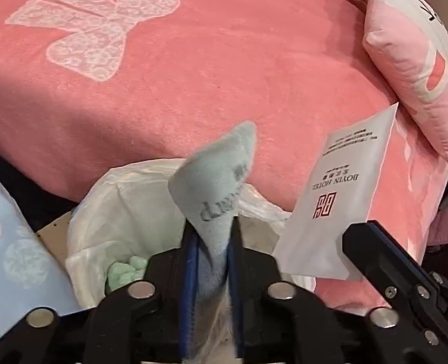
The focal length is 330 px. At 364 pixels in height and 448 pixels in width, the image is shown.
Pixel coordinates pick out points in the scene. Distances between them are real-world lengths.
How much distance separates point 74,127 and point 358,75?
50.4 centimetres

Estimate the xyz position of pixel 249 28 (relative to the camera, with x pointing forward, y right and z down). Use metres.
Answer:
(0.551, 0.049, -0.274)

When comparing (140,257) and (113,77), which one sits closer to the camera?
(113,77)

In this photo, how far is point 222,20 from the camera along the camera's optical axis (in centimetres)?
54.0

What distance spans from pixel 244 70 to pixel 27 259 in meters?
0.394

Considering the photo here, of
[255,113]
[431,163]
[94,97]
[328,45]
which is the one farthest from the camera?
[431,163]

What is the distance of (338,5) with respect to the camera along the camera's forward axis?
74.1 centimetres

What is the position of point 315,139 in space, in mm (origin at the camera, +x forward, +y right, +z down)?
(452, 129, -58)

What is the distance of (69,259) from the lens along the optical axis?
0.936 feet

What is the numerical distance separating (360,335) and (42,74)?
428mm

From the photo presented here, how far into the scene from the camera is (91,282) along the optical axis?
0.294m

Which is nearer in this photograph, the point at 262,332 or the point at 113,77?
the point at 262,332

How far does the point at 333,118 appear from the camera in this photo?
19.20 inches

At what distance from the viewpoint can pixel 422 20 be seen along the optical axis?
542 mm

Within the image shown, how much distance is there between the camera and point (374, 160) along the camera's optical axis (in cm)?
17.1

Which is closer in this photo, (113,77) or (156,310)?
(156,310)

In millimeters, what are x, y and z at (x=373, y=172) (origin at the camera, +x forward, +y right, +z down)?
(167, 81, -4)

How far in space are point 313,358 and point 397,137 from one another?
58.5 cm

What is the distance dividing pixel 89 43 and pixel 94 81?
0.078 metres

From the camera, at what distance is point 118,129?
14.94 inches

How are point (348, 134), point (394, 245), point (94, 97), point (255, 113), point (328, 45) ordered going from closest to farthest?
1. point (394, 245)
2. point (348, 134)
3. point (94, 97)
4. point (255, 113)
5. point (328, 45)

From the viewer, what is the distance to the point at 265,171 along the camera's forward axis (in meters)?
0.400

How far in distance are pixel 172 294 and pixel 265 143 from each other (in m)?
0.351
